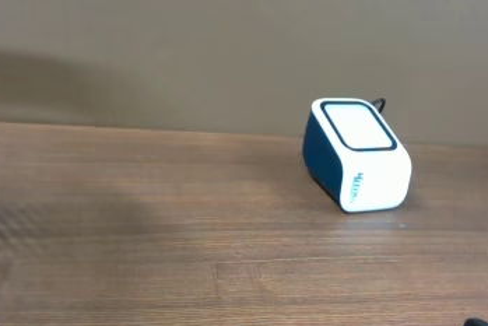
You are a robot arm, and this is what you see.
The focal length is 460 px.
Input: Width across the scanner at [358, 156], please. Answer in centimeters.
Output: 12.0 centimeters.
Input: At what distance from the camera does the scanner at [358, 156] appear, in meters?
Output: 0.474 meters.
